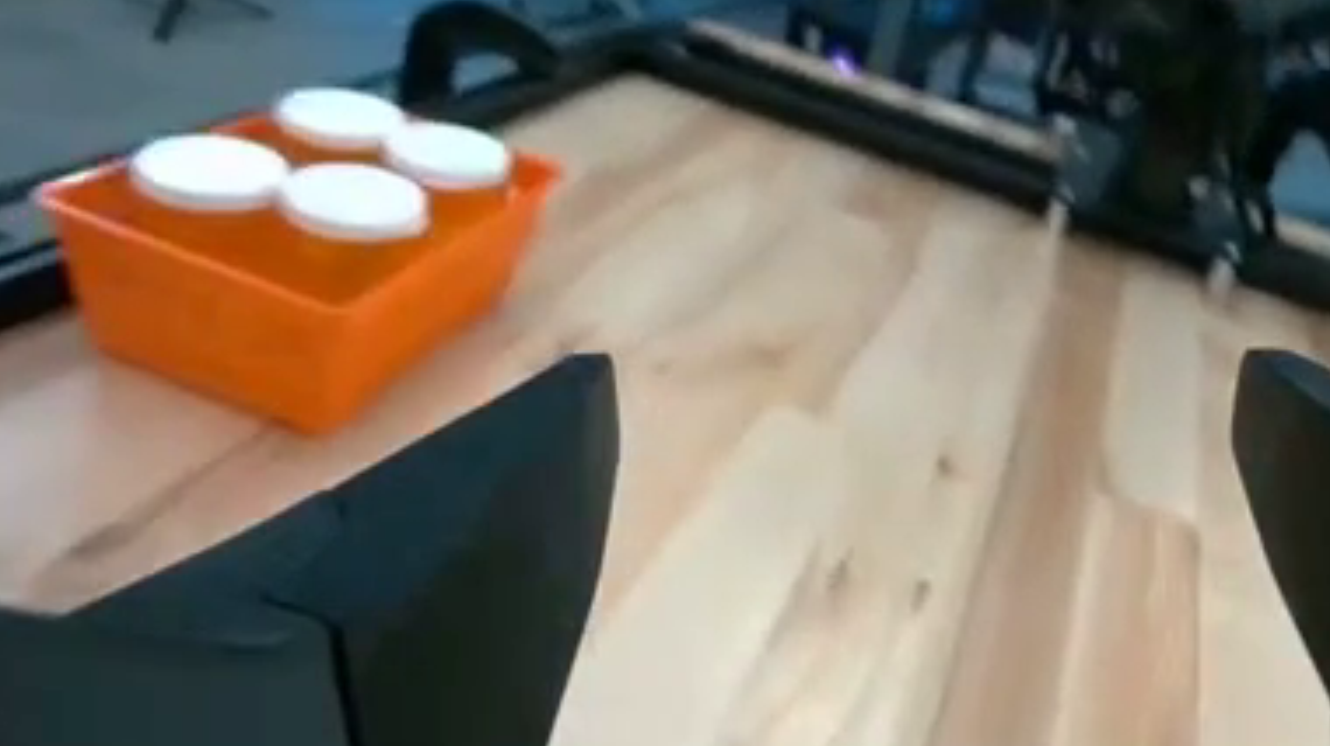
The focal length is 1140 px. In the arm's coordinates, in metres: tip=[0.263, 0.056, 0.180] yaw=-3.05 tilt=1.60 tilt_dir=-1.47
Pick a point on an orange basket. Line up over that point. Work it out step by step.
Orange basket: pixel (285, 351)
Spot straight below the gripper: below the picture
Offset right in the picture ≈ -0.150 m
Offset up in the picture ≈ 0.221 m
Picture right, in the arm's axes = (cos(yaw), sin(yaw)) = (cos(-3.05), sin(-3.05)) = (-0.996, -0.091)
Picture up, in the arm's axes = (-sin(yaw), cos(yaw)) = (0.091, -0.996)
Move = offset right × picture right + offset up × picture up = -0.150 × (-0.996, -0.091) + 0.221 × (0.091, -0.996) = (0.170, -0.206) m
Target = tip + move = (0.263, 0.056) + (0.170, -0.206) = (0.433, -0.150) m
Length of the move = √(0.170² + (-0.206)²) = 0.267 m
Lined up to begin with (within 0.02 m)? 0.267 ≥ 0.02, so no
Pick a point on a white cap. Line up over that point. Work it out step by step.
White cap: pixel (201, 173)
Spot straight below the gripper: below the picture
Offset right in the picture ≈ -0.195 m
Offset up in the picture ≈ 0.248 m
Picture right, in the arm's axes = (cos(yaw), sin(yaw)) = (cos(-3.05), sin(-3.05)) = (-0.996, -0.091)
Picture up, in the arm's axes = (-sin(yaw), cos(yaw)) = (0.091, -0.996)
Move = offset right × picture right + offset up × picture up = -0.195 × (-0.996, -0.091) + 0.248 × (0.091, -0.996) = (0.217, -0.229) m
Target = tip + move = (0.263, 0.056) + (0.217, -0.229) = (0.480, -0.173) m
Length of the move = √(0.217² + (-0.229)²) = 0.315 m
Lined up to begin with (within 0.02 m)? 0.315 ≥ 0.02, so no
